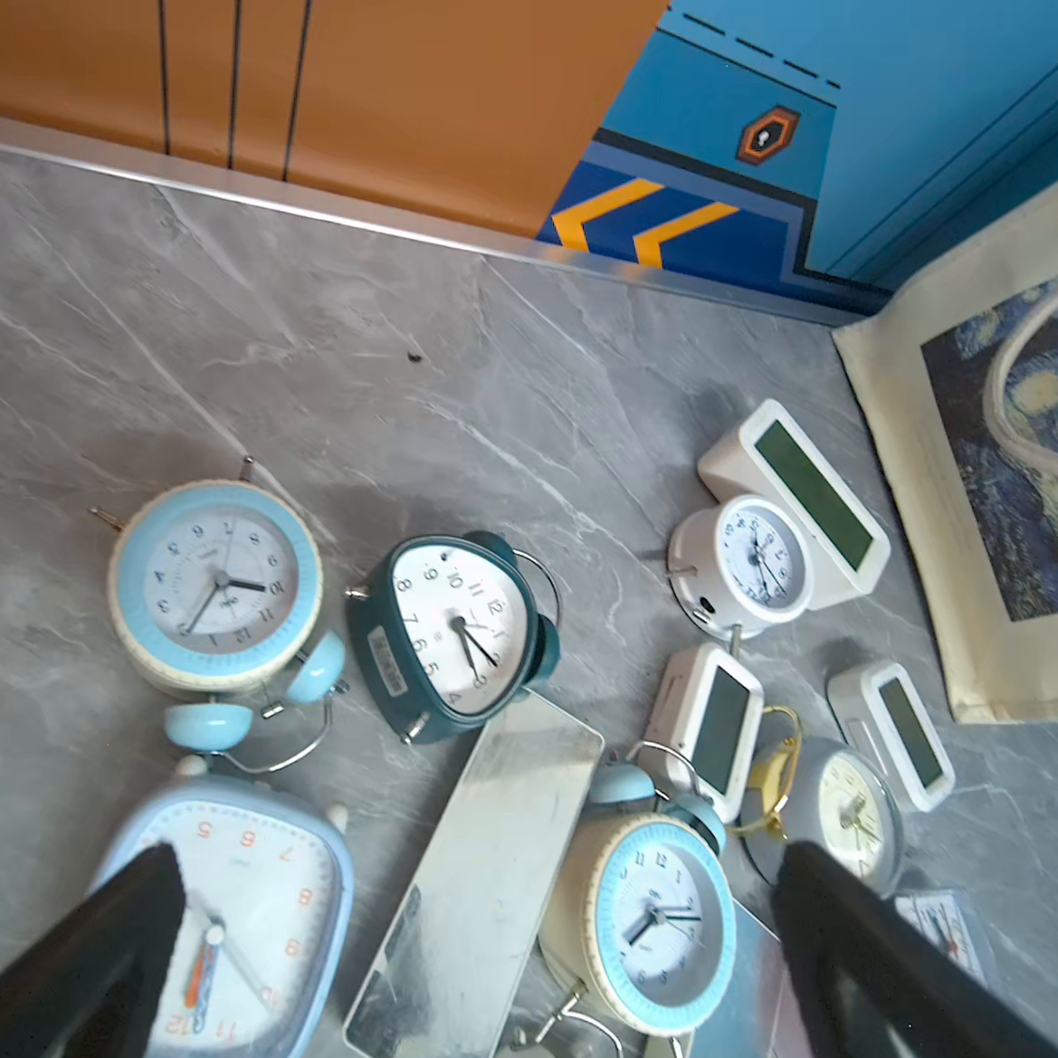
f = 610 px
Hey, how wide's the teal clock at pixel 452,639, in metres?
0.091 m
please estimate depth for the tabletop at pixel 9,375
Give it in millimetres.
290 mm
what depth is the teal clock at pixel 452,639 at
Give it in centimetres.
28.7 cm
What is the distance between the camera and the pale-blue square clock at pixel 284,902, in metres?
0.232 m
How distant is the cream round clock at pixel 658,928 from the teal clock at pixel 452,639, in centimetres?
15.7 cm
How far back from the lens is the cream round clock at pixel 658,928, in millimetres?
281 mm
